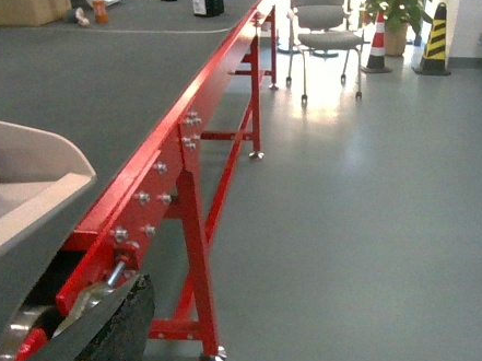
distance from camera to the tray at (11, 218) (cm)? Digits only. 27.3
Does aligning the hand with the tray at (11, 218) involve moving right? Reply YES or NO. NO
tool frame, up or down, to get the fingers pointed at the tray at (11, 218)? down
